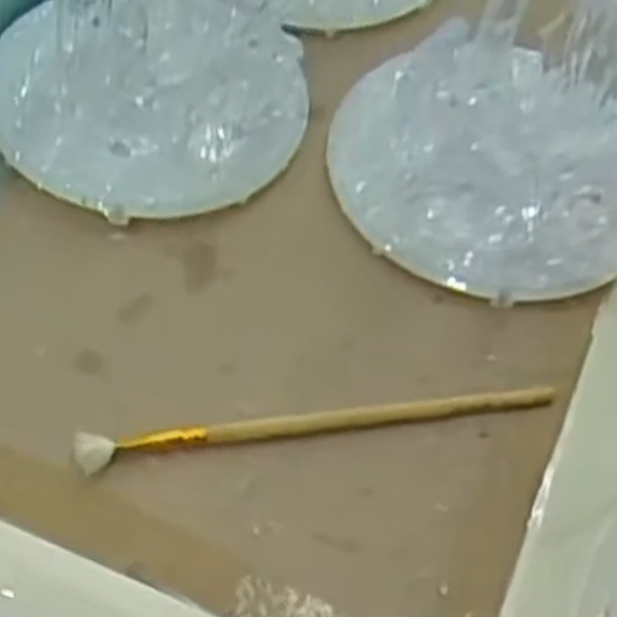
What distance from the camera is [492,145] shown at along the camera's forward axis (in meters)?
0.44

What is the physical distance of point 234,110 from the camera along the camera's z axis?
17.11 inches

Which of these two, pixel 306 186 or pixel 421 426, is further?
pixel 306 186

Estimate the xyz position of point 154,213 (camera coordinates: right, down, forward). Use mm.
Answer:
(-59, -36, 414)

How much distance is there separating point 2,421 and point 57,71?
151 millimetres

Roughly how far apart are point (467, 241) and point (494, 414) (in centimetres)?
7.1

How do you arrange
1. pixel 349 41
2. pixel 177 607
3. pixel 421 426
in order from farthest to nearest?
pixel 349 41, pixel 421 426, pixel 177 607

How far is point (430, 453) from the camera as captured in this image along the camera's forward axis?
371 mm

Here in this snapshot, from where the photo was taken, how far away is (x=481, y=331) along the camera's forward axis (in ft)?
1.32

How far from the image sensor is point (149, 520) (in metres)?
0.34

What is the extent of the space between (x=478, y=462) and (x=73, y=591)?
0.14 m

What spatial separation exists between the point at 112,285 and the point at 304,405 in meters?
0.09

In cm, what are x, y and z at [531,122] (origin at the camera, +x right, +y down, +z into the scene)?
(8.7, -7.2, 44.9)

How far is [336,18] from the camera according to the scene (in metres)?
0.51

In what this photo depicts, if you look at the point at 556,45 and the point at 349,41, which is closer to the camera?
the point at 556,45

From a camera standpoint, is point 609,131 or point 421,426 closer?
point 421,426

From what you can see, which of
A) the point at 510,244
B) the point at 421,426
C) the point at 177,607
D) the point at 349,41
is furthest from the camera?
the point at 349,41

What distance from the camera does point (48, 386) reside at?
0.37 meters

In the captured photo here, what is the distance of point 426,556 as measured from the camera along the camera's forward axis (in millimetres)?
352

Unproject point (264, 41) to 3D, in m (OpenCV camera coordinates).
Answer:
(-0.018, -0.101, 0.424)

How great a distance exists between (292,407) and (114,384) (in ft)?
0.21

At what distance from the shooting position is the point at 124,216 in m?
0.41

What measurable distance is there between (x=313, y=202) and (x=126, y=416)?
12.0 centimetres
